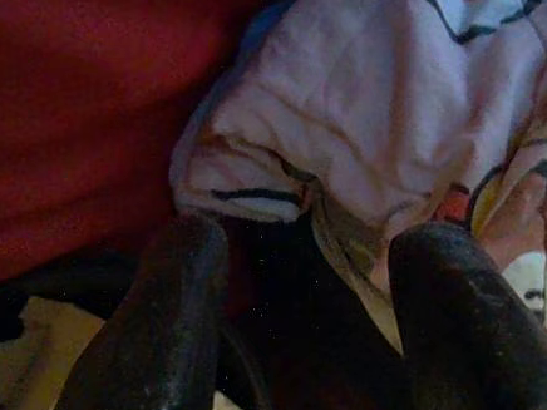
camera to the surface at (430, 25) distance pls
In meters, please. 0.26 meters
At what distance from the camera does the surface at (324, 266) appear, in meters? 0.43 meters
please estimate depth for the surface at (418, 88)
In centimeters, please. 25 centimeters
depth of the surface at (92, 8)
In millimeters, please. 196 millimeters
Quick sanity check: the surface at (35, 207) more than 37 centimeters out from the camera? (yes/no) No
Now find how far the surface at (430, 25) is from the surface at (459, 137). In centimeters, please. 7 centimeters
